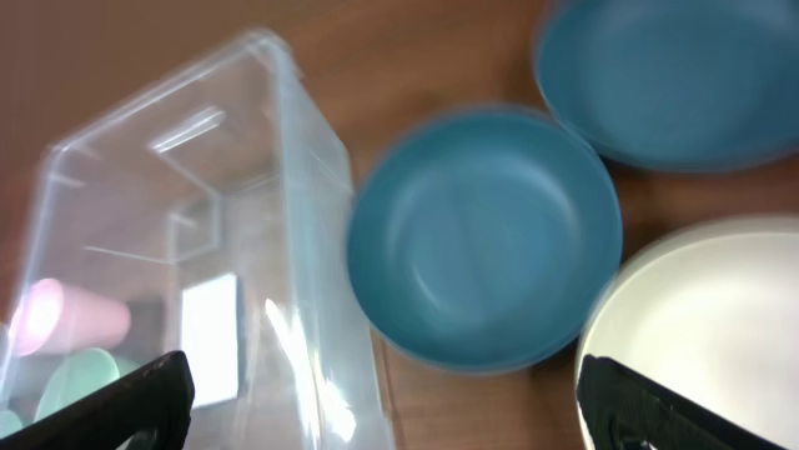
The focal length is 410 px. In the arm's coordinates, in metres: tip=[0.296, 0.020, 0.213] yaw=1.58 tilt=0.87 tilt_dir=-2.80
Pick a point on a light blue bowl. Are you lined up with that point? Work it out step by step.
Light blue bowl: at (483, 243)
Going straight down, the gripper lands at: (509, 380)
Error right in the image ≈ -0.011 m
Error up in the image ≈ 0.106 m
Image right, in the arm's axes = (cos(yaw), sin(yaw)) = (cos(1.58), sin(1.58)) = (-0.009, 1.000)
Image up, in the arm's axes = (-sin(yaw), cos(yaw)) = (-1.000, -0.009)
Move = error right × image right + error up × image up = -0.011 × (-0.009, 1.000) + 0.106 × (-1.000, -0.009) = (-0.106, -0.012) m
New position = tip + move = (0.296, 0.020) + (-0.106, -0.012) = (0.190, 0.008) m
Distance to move = √((-0.106)² + (-0.012)²) = 0.107 m
Lined up (within 0.02 m)? 0.107 ≥ 0.02, so no
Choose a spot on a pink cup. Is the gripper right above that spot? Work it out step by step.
Pink cup: at (68, 319)
Going straight down, the gripper lands at: (509, 380)
Error right in the image ≈ -0.388 m
Error up in the image ≈ 0.051 m
Image right, in the arm's axes = (cos(yaw), sin(yaw)) = (cos(1.58), sin(1.58)) = (-0.009, 1.000)
Image up, in the arm's axes = (-sin(yaw), cos(yaw)) = (-1.000, -0.009)
Move = error right × image right + error up × image up = -0.388 × (-0.009, 1.000) + 0.051 × (-1.000, -0.009) = (-0.048, -0.388) m
New position = tip + move = (0.296, 0.020) + (-0.048, -0.388) = (0.248, -0.368) m
Distance to move = √((-0.048)² + (-0.388)²) = 0.391 m
Lined up (within 0.02 m)? 0.391 ≥ 0.02, so no
